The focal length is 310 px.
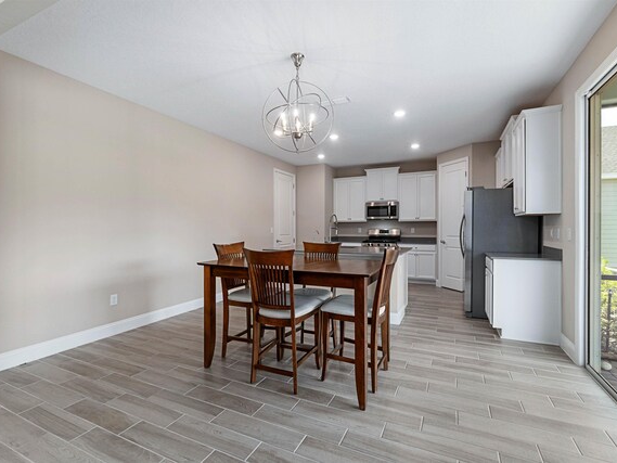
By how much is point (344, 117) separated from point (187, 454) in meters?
3.81

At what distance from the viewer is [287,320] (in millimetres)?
2232

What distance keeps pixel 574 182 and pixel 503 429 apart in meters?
2.14

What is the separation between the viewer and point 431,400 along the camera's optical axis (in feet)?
6.80

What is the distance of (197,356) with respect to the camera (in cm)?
288

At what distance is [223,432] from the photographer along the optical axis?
180 cm

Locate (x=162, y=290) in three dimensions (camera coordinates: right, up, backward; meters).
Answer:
(-1.88, -0.75, -4.05)

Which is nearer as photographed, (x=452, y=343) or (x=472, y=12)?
(x=472, y=12)

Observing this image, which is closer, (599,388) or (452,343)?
(599,388)

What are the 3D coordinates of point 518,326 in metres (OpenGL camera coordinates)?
(2.18, -0.99, -3.15)

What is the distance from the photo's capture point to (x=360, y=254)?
3.49m

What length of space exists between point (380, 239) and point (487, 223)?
3.12 m

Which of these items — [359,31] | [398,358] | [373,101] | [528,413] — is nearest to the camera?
[528,413]

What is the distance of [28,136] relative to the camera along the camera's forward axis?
9.16 ft

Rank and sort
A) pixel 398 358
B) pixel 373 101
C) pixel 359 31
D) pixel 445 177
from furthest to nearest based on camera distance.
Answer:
pixel 445 177
pixel 373 101
pixel 398 358
pixel 359 31

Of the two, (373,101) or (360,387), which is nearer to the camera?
(360,387)

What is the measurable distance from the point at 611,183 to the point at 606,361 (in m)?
1.33

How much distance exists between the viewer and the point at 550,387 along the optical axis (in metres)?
2.22

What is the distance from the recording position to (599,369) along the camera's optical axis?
2.34m

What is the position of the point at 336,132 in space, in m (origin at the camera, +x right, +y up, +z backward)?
(0.44, 1.51, -4.74)

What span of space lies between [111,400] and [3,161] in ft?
7.08

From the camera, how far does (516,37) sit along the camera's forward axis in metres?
2.33

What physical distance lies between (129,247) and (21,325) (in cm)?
117
